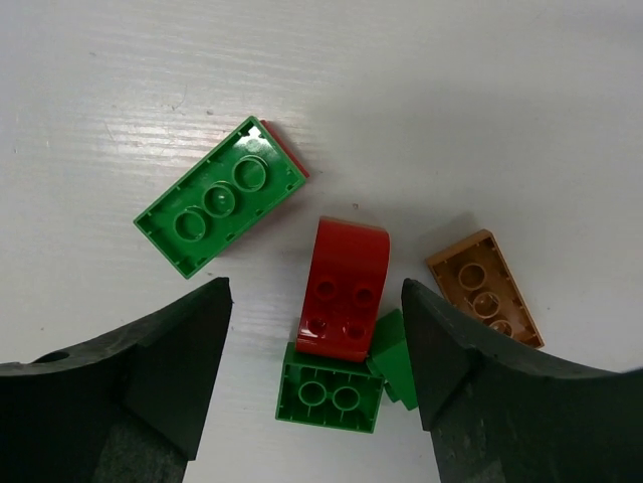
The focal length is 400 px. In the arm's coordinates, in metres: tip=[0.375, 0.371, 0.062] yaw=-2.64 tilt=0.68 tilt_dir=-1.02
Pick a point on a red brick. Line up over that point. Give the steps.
Red brick: at (345, 292)
Spot straight below the gripper: (318, 276)
Offset right in the image: about 0.011 m
Offset up in the image: about -0.006 m
Image right, in the arm's axes = (cos(yaw), sin(yaw)) = (cos(-2.64), sin(-2.64)) = (-0.877, -0.481)
Image up, in the arm's axes = (-sin(yaw), cos(yaw)) = (0.481, -0.877)
Move = offset right * image right + offset up * image up = 0.011 * (-0.877, -0.481) + (-0.006) * (0.481, -0.877) = (-0.013, 0.000) m
New position = tip + move = (0.375, 0.371) + (-0.013, 0.000) = (0.362, 0.371) m
Length of the move = sqrt((-0.013)^2 + 0.000^2) = 0.013 m
Already lined up (within 0.02 m)? 0.013 < 0.02, so yes
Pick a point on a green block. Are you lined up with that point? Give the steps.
Green block: at (332, 395)
Spot straight below the gripper: (318, 276)
Offset right in the image: about 0.005 m
Offset up in the image: about -0.060 m
Image right, in the arm's axes = (cos(yaw), sin(yaw)) = (cos(-2.64), sin(-2.64)) = (-0.877, -0.481)
Image up, in the arm's axes = (-sin(yaw), cos(yaw)) = (0.481, -0.877)
Move = offset right * image right + offset up * image up = 0.005 * (-0.877, -0.481) + (-0.060) * (0.481, -0.877) = (-0.033, 0.050) m
New position = tip + move = (0.375, 0.371) + (-0.033, 0.050) = (0.342, 0.421) m
Length of the move = sqrt((-0.033)^2 + 0.050^2) = 0.060 m
Lined up (within 0.02 m)? 0.060 >= 0.02, so no
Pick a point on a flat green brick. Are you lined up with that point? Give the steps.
Flat green brick: at (219, 209)
Spot straight below the gripper: (318, 276)
Offset right in the image: about -0.040 m
Offset up in the image: about 0.029 m
Image right, in the arm's axes = (cos(yaw), sin(yaw)) = (cos(-2.64), sin(-2.64)) = (-0.877, -0.481)
Image up, in the arm's axes = (-sin(yaw), cos(yaw)) = (0.481, -0.877)
Move = offset right * image right + offset up * image up = -0.040 * (-0.877, -0.481) + 0.029 * (0.481, -0.877) = (0.049, -0.006) m
New position = tip + move = (0.375, 0.371) + (0.049, -0.006) = (0.424, 0.365) m
Length of the move = sqrt(0.049^2 + (-0.006)^2) = 0.049 m
Lined up (within 0.02 m)? 0.049 >= 0.02, so no
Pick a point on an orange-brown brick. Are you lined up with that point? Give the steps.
Orange-brown brick: at (484, 287)
Spot straight below the gripper: (318, 276)
Offset right in the image: about 0.077 m
Offset up in the image: about -0.010 m
Image right, in the arm's axes = (cos(yaw), sin(yaw)) = (cos(-2.64), sin(-2.64)) = (-0.877, -0.481)
Image up, in the arm's axes = (-sin(yaw), cos(yaw)) = (0.481, -0.877)
Move = offset right * image right + offset up * image up = 0.077 * (-0.877, -0.481) + (-0.010) * (0.481, -0.877) = (-0.072, -0.028) m
New position = tip + move = (0.375, 0.371) + (-0.072, -0.028) = (0.303, 0.343) m
Length of the move = sqrt((-0.072)^2 + (-0.028)^2) = 0.077 m
Lined up (within 0.02 m)? 0.077 >= 0.02, so no
